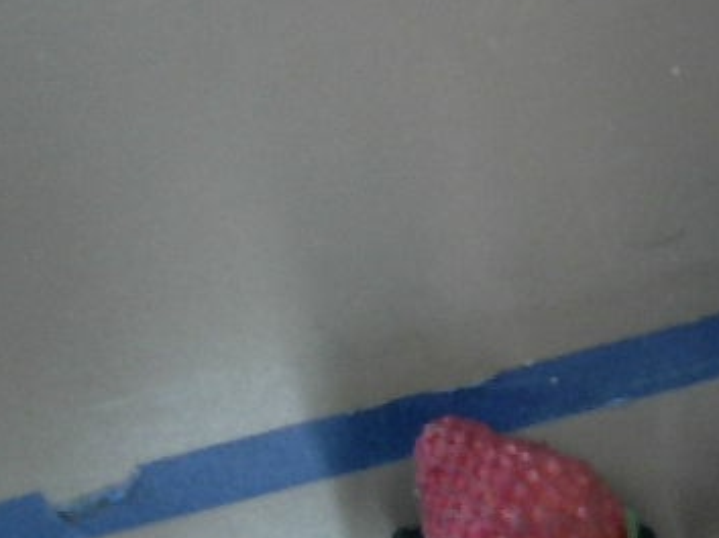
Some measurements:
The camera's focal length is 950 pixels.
Q1. Tell me how far it is between the point at (546, 272) and the point at (39, 217). Give it in cm. Reply in plain English.
A1. The actual distance between the point at (546, 272) and the point at (39, 217) is close to 8 cm.

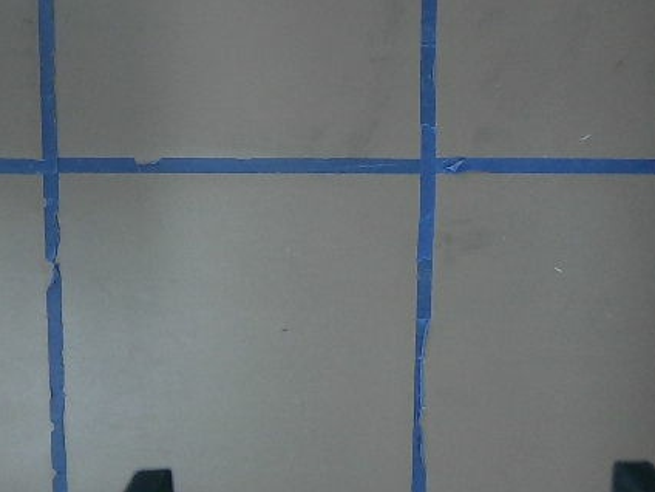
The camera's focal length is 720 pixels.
Q2. Tell me how far it is between the point at (533, 118) and the point at (382, 141). Give it in cm. Reply in plain English.
A2. The actual distance between the point at (533, 118) and the point at (382, 141) is close to 10 cm.

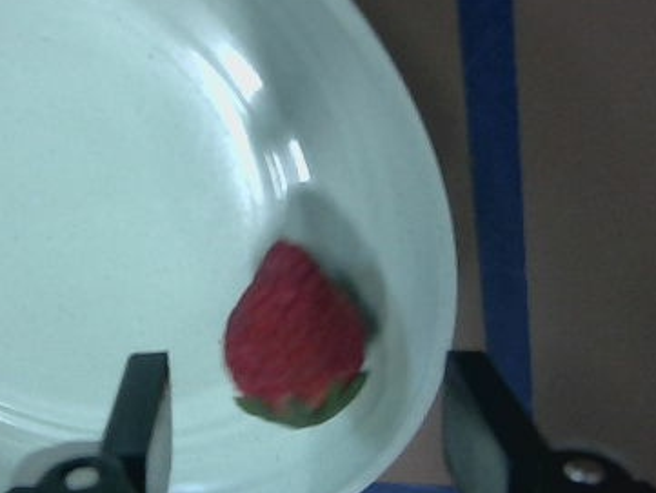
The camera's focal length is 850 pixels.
Q3. Tell me how far it is between the point at (317, 11) and the point at (68, 44). Give it in cm. Reply in plain English.
A3. The actual distance between the point at (317, 11) and the point at (68, 44) is close to 6 cm.

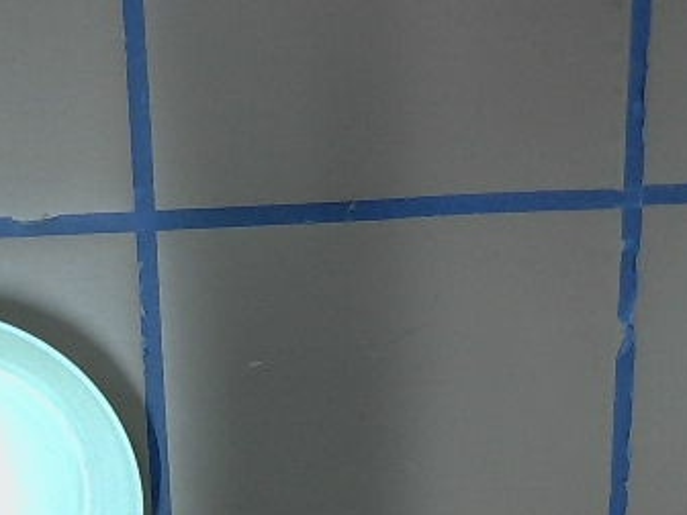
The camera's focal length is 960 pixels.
Q4. Tell me how far it is between the point at (669, 395) and the point at (663, 313). Give it in cm. Reply in plain English.
A4. The actual distance between the point at (669, 395) and the point at (663, 313) is close to 4 cm.

